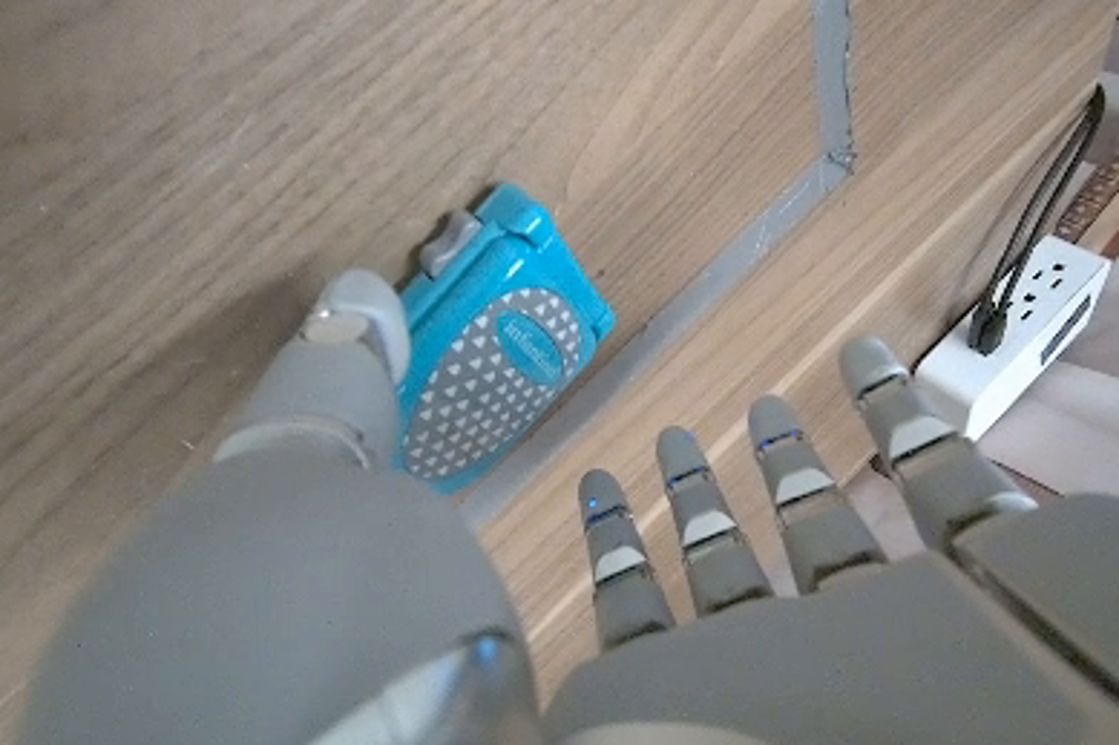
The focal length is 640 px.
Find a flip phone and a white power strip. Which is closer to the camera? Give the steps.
Flip phone: pixel (499, 372), depth ≈ 17.6 cm
White power strip: pixel (1028, 329), depth ≈ 42.6 cm
Depths: 17.6 < 42.6
Closer: flip phone
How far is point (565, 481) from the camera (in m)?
0.273
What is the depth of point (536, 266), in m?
0.171
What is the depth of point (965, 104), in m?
0.310
